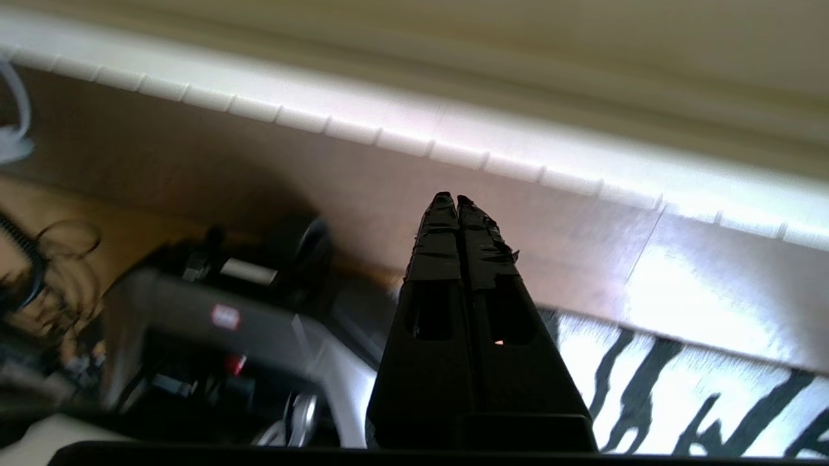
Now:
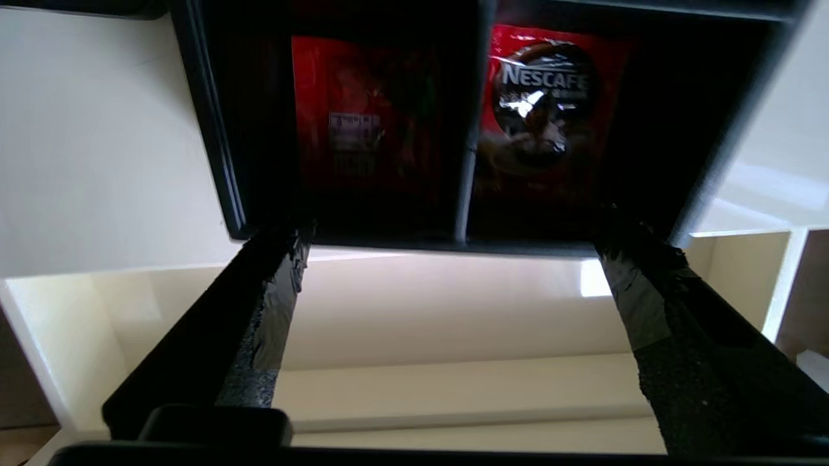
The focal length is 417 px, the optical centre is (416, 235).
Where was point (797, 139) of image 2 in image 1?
out of view
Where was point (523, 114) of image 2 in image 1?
out of view
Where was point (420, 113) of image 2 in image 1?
out of view
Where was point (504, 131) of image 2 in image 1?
out of view
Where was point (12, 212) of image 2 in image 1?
out of view
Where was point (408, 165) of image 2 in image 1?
out of view
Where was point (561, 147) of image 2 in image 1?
out of view
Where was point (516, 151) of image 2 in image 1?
out of view
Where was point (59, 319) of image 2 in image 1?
out of view
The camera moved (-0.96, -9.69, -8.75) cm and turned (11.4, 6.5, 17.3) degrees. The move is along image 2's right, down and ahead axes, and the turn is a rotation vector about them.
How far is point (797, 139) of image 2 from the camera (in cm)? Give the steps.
In image 1: out of view, so can't triangulate
Depth by eye ≈ 18.9 cm
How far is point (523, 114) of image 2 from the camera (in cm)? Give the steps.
In image 1: out of view, so can't triangulate
Depth by eye ≈ 17.9 cm
